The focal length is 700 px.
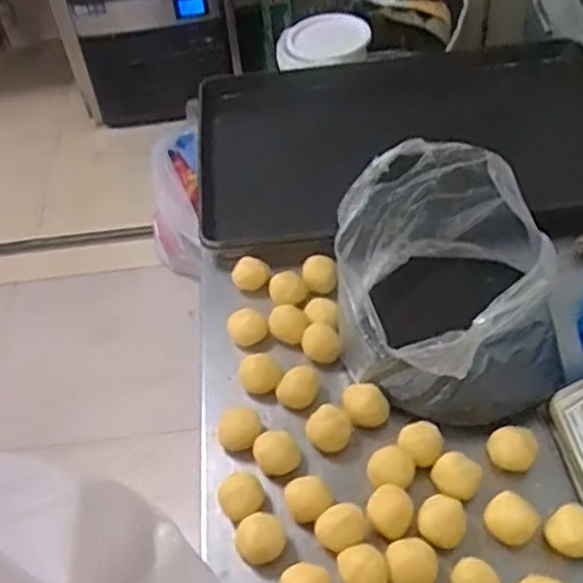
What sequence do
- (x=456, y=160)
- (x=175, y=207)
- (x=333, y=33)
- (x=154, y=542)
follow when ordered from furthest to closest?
(x=175, y=207)
(x=333, y=33)
(x=456, y=160)
(x=154, y=542)

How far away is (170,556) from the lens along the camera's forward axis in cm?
31.7

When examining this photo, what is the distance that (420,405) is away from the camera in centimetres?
67.3

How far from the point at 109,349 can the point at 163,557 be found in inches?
60.59

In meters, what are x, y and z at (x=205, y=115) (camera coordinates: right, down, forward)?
(-0.143, -0.290, 1.173)

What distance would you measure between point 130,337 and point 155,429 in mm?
264

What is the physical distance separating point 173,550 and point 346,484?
0.360m

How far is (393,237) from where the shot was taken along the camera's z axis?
2.537 feet

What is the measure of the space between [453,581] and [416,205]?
0.390 m

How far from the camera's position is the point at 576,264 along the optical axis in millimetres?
834

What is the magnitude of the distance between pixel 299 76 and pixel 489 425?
67.6 cm

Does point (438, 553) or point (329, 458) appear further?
point (329, 458)

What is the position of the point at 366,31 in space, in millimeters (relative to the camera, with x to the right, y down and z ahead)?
(160, -554, 1535)

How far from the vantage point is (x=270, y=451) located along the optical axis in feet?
2.108

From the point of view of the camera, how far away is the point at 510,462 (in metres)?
0.642

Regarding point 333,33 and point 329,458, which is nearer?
point 329,458

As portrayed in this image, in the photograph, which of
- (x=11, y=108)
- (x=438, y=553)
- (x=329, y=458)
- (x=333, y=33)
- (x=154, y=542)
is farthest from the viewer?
(x=11, y=108)

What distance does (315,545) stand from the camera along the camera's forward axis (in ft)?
1.986

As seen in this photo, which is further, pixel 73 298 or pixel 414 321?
pixel 73 298

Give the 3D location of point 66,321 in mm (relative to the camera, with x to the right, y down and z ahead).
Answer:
(-631, 85, 1941)

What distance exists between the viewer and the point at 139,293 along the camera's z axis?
6.314 ft

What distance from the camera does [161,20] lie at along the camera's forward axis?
7.558 ft

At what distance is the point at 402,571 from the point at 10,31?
7.696 feet
